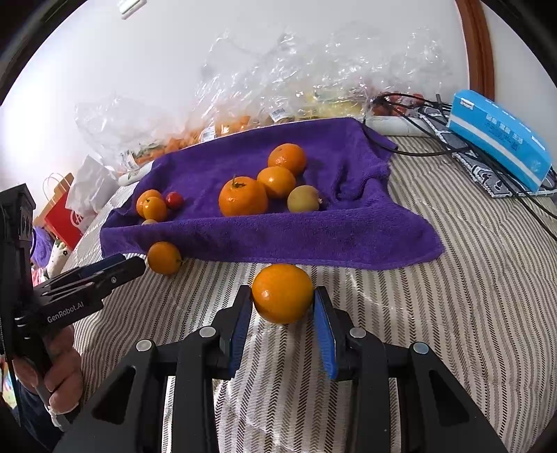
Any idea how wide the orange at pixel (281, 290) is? roughly 3.2cm
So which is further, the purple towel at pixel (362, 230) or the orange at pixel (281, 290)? the purple towel
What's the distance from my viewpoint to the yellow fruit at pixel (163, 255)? roughly 16.9cm
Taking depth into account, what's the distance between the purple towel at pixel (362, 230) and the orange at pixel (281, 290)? roughly 6.3cm
